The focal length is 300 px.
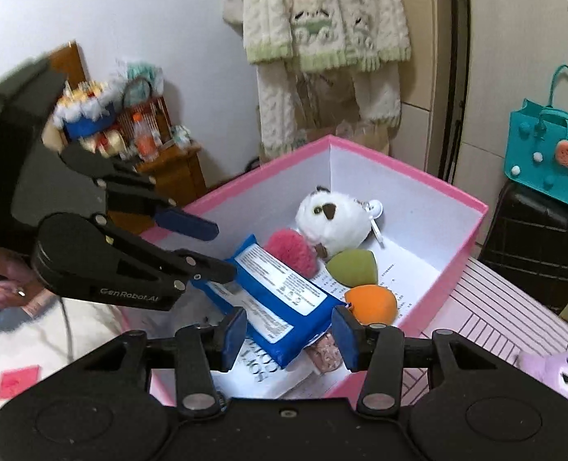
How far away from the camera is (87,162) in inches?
7.13

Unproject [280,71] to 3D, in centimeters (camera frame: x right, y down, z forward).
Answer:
(-1.3, -49.1, 85.1)

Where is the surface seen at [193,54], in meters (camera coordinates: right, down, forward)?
(-0.415, -0.819, 1.193)

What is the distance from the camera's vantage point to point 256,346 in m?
0.246

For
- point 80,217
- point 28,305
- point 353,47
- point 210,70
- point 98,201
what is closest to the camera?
point 80,217

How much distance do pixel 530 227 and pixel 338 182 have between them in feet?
2.091

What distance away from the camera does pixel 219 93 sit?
137.2cm

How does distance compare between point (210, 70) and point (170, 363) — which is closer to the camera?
point (170, 363)

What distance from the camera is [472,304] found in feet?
0.922

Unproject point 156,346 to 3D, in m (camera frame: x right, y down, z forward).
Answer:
(-0.040, 0.036, 0.084)

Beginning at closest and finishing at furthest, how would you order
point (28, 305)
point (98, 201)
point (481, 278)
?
point (98, 201) < point (481, 278) < point (28, 305)

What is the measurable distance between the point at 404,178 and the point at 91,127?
3.569ft

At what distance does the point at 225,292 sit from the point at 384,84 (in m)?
1.080

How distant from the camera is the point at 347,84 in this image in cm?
121.7

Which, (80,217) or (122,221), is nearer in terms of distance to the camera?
(80,217)

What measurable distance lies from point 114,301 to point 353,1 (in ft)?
3.398

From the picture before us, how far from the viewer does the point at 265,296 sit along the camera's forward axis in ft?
0.892

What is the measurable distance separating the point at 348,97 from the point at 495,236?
88.0 centimetres

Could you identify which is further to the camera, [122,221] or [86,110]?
[122,221]

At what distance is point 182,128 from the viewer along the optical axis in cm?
118.3

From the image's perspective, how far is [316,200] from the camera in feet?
1.042

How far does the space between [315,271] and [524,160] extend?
2.283ft

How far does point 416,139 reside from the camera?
45.31 inches
